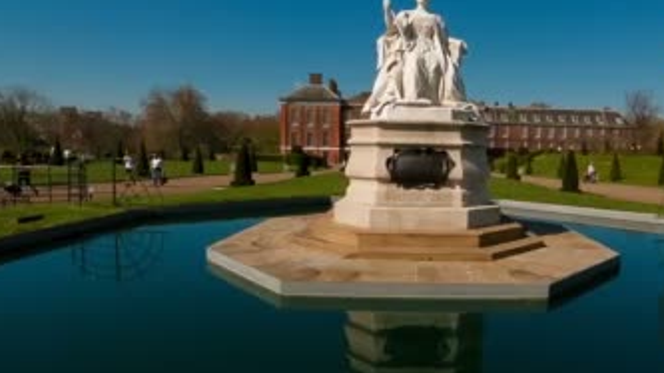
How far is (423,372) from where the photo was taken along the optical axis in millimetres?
5362

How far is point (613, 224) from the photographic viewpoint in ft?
50.3

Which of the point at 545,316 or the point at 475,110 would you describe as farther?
the point at 475,110

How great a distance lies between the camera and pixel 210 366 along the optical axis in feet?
19.4

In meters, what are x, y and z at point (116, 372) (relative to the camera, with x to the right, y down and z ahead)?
(-2.29, 2.08, 5.97)

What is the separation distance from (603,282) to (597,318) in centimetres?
224

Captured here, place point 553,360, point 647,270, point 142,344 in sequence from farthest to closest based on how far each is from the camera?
point 647,270
point 142,344
point 553,360

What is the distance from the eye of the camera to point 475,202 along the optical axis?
1039 cm

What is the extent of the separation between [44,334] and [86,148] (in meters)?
76.3

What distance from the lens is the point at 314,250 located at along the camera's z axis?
10.3 metres

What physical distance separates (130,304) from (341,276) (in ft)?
11.0

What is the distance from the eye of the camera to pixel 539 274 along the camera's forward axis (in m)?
7.93

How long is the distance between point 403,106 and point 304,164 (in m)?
27.0

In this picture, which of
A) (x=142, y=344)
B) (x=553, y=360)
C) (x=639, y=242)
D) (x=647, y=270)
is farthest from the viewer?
(x=639, y=242)

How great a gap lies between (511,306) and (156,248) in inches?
362

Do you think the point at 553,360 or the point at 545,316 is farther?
the point at 545,316

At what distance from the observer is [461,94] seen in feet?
35.8

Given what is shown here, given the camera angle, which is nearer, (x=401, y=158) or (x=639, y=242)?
(x=401, y=158)

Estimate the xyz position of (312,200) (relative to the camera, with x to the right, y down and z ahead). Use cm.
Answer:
(-68, 68, 2331)

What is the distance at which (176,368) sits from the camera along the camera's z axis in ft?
19.4

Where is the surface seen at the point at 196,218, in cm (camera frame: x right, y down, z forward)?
(-456, 117, 1860)

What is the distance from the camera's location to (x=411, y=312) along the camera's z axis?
717cm

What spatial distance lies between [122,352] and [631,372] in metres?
6.17
